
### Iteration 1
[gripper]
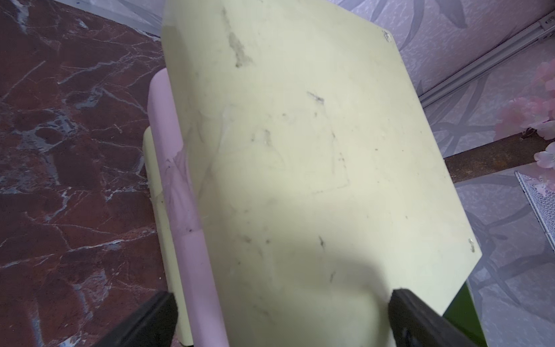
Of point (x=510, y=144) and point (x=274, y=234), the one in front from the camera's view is point (x=274, y=234).

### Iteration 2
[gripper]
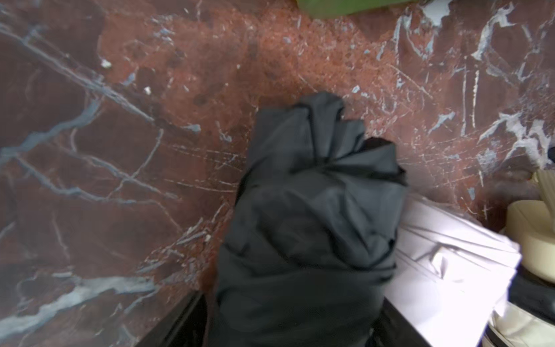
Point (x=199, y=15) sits nine centimetres from the camera.
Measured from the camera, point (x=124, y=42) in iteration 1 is thirty-one centimetres away.
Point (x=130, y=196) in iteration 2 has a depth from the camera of nine centimetres.
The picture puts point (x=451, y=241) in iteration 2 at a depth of nine centimetres.
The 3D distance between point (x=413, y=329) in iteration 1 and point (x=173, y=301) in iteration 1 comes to nine centimetres.
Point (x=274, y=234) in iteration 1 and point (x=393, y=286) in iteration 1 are six centimetres apart.
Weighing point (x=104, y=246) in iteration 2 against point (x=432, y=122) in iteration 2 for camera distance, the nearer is point (x=104, y=246) in iteration 2.
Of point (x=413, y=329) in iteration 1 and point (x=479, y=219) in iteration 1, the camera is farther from point (x=479, y=219) in iteration 1.
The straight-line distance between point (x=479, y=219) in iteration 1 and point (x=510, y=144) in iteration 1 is thirty-one centimetres.
